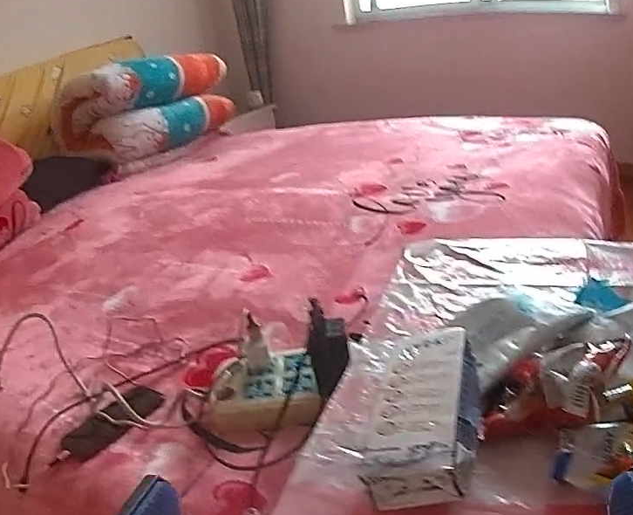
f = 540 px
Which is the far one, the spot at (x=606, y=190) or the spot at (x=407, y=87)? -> spot at (x=407, y=87)
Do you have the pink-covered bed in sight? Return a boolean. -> true
